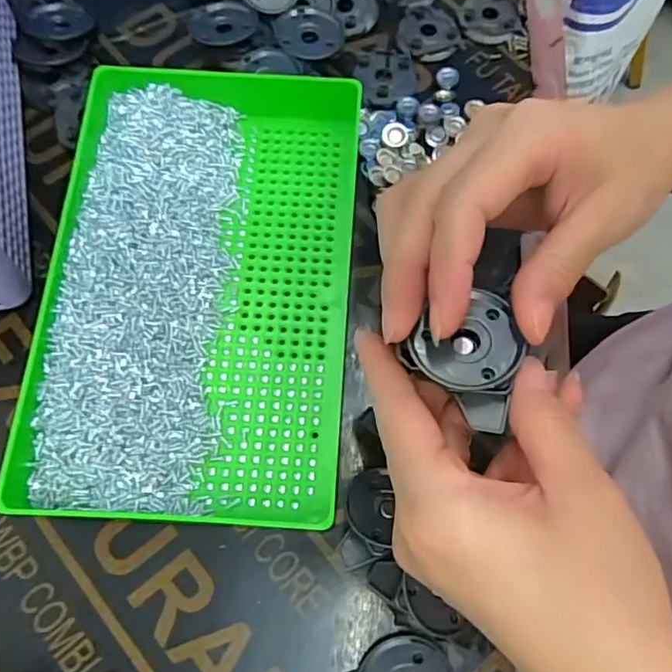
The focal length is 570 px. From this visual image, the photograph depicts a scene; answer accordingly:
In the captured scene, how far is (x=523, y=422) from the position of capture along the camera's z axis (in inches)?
7.39

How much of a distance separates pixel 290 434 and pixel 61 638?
14.3 centimetres

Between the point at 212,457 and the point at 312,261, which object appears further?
the point at 312,261

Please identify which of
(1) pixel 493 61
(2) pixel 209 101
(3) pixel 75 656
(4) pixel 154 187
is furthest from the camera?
(1) pixel 493 61

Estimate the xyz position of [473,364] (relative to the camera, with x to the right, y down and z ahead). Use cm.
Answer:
(5.1, 1.1, 20.4)

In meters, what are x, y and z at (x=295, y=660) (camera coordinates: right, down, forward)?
(-0.019, 0.153, 0.254)

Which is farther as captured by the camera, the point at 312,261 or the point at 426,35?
the point at 426,35

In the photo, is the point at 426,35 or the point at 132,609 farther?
the point at 426,35

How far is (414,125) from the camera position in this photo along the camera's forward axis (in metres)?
0.360

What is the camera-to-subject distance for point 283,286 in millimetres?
315

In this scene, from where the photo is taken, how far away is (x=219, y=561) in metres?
0.275

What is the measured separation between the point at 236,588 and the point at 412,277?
0.175m

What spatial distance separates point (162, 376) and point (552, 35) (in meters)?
0.325

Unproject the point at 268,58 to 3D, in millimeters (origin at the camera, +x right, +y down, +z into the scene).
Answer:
(-40, -167, 369)

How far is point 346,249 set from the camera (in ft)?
1.060

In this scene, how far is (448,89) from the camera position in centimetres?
37.4

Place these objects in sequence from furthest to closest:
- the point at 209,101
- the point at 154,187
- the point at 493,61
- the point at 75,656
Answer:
the point at 493,61
the point at 209,101
the point at 154,187
the point at 75,656

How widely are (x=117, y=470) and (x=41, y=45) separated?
0.902 feet

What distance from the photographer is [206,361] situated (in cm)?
29.9

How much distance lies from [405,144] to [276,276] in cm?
11.9

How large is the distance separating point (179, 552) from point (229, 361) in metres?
0.099

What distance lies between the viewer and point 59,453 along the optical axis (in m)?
0.267

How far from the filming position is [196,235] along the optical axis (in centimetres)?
31.7
